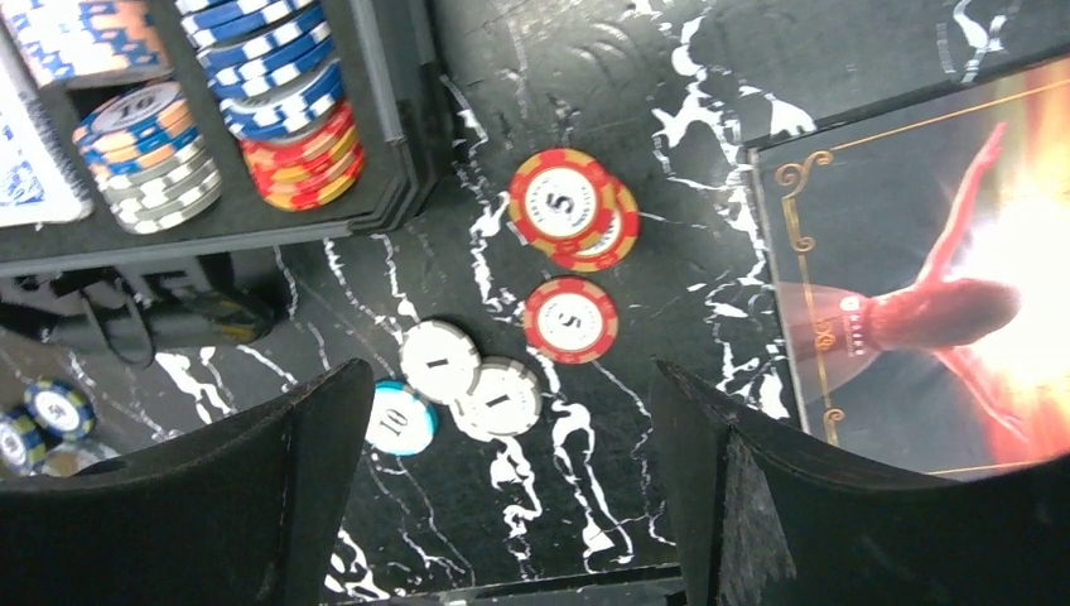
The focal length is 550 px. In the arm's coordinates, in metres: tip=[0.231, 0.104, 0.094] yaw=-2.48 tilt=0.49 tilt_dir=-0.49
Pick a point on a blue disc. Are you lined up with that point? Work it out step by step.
Blue disc: at (57, 404)
Spot straight below the gripper: (557, 269)
Error right in the picture: about -0.288 m
Error up in the picture: about -0.101 m
Picture right, in the arm's axes = (cos(yaw), sin(yaw)) = (cos(-2.48), sin(-2.48)) = (-0.789, -0.614)
Picture up, in the arm's axes = (-sin(yaw), cos(yaw)) = (0.614, -0.789)
Move = error right * picture right + error up * picture up = -0.288 * (-0.789, -0.614) + (-0.101) * (0.614, -0.789) = (0.165, 0.257) m
New position = tip + move = (0.231, 0.104) + (0.165, 0.257) = (0.396, 0.361) m
Distance to move = sqrt(0.165^2 + 0.257^2) = 0.305 m
Lined up (within 0.02 m)? 0.305 >= 0.02, so no
